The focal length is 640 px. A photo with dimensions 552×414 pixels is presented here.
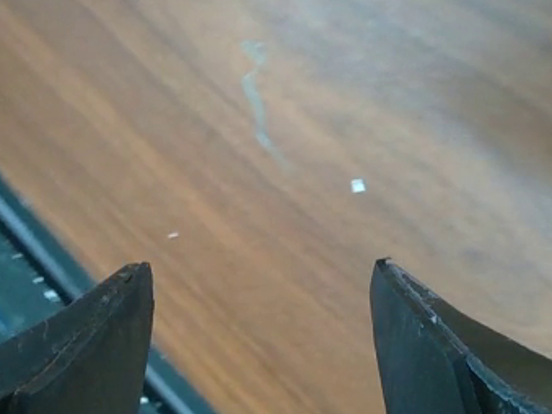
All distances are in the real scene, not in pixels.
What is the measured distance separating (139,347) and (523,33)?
0.160 meters

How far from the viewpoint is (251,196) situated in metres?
0.294

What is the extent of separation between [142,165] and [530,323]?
19.7 cm

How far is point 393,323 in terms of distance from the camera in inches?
4.86

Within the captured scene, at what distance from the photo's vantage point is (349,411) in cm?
29.7

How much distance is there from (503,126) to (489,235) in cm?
4.1

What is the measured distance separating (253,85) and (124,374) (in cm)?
18.0

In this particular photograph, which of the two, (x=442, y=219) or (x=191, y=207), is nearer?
(x=442, y=219)

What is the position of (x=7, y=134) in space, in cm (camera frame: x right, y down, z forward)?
(-16.5, -4.4, 38.8)

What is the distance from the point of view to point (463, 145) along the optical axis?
233 millimetres

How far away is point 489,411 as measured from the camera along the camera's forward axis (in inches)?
2.85

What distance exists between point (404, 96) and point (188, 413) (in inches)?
8.81

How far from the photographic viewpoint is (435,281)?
0.831ft

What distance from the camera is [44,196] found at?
1.258 ft

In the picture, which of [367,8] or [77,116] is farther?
[77,116]

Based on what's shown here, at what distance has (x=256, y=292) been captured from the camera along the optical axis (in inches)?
12.14

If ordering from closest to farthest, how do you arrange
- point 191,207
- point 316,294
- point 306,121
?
point 306,121, point 316,294, point 191,207

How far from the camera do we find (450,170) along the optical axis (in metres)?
0.238

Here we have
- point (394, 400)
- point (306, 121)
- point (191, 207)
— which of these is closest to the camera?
point (394, 400)

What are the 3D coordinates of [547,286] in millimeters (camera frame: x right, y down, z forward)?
(97, 28, 229)

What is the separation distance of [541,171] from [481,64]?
1.66 inches

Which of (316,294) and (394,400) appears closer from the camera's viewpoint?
(394,400)

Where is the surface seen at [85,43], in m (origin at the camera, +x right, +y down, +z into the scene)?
(-0.099, -0.085, 0.328)
